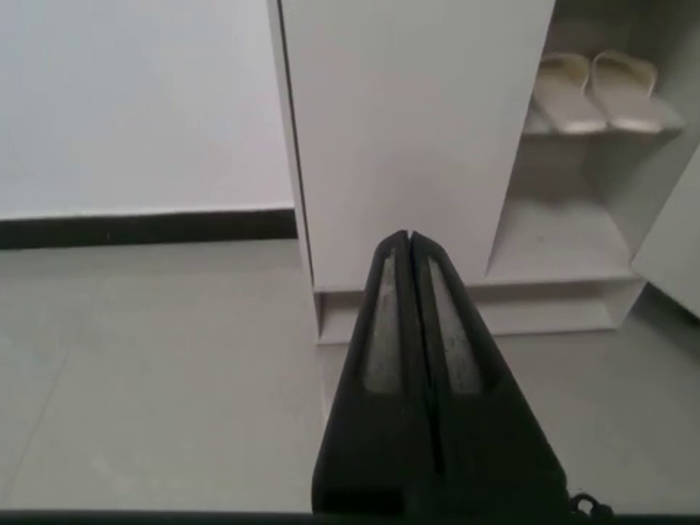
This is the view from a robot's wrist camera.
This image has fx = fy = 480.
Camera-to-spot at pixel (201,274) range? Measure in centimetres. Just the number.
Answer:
103.3
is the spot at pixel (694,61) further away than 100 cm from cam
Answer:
no
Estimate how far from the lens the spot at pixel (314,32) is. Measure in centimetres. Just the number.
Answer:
49.5
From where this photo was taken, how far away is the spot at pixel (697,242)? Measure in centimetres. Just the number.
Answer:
67.8
